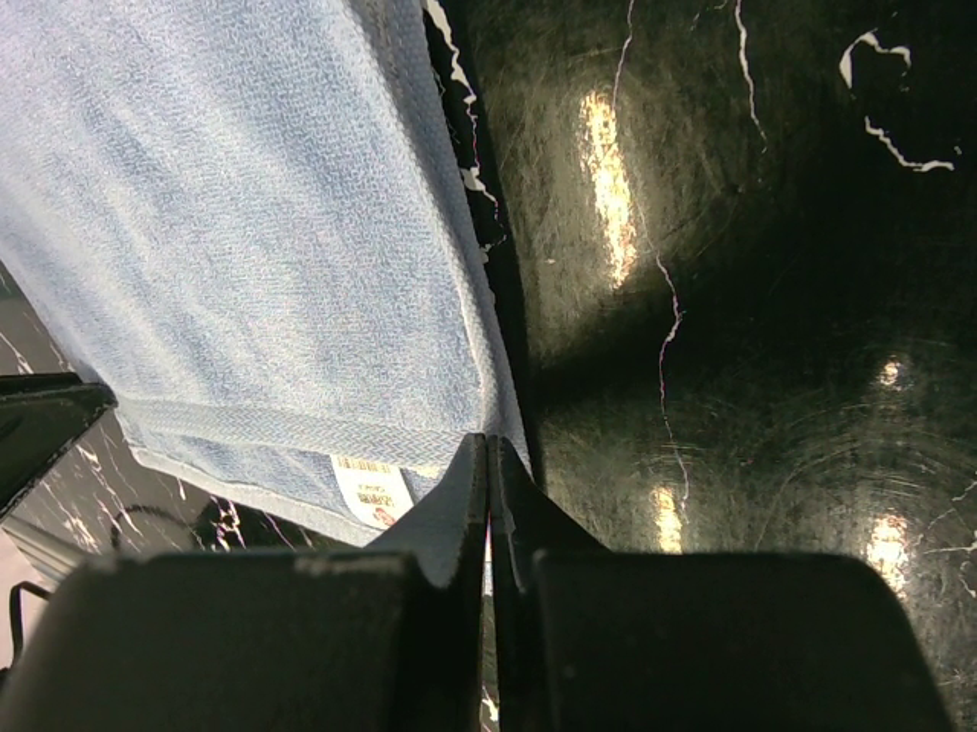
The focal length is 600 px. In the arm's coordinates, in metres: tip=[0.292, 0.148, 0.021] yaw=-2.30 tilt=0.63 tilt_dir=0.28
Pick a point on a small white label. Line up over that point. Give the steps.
Small white label: at (374, 488)
Spot straight below the gripper: (513, 423)
Error right in the picture ≈ -0.051 m
Error up in the picture ≈ -0.045 m
Picture right, in the arm's axes = (cos(yaw), sin(yaw)) = (cos(-2.30), sin(-2.30)) = (-0.666, -0.746)
Picture up, in the arm's axes = (-sin(yaw), cos(yaw)) = (0.746, -0.666)
Move = error right × picture right + error up × picture up = -0.051 × (-0.666, -0.746) + (-0.045) × (0.746, -0.666) = (0.000, 0.068) m
New position = tip + move = (0.292, 0.148) + (0.000, 0.068) = (0.292, 0.216) m
Distance to move = √(0.000² + 0.068²) = 0.068 m
Lined up before moving (within 0.02 m)? 0.068 ≥ 0.02, so no
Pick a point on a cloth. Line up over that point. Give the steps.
Cloth: at (238, 237)
Spot straight below the gripper: (513, 423)
Error right in the picture ≈ -0.087 m
Error up in the picture ≈ 0.039 m
Picture right, in the arm's axes = (cos(yaw), sin(yaw)) = (cos(-2.30), sin(-2.30)) = (-0.666, -0.746)
Picture up, in the arm's axes = (-sin(yaw), cos(yaw)) = (0.746, -0.666)
Move = error right × picture right + error up × picture up = -0.087 × (-0.666, -0.746) + 0.039 × (0.746, -0.666) = (0.087, 0.039) m
New position = tip + move = (0.292, 0.148) + (0.087, 0.039) = (0.379, 0.187) m
Distance to move = √(0.087² + 0.039²) = 0.095 m
Lined up before moving (within 0.02 m)? 0.095 ≥ 0.02, so no
